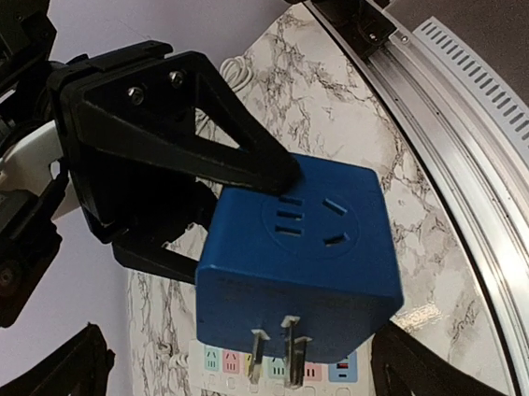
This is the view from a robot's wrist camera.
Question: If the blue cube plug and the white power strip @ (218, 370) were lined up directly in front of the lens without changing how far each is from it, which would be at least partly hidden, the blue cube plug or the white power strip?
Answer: the white power strip

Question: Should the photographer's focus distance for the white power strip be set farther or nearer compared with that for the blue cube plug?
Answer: farther

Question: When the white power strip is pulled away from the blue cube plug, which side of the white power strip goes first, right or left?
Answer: left

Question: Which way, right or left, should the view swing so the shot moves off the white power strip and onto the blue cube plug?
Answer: right

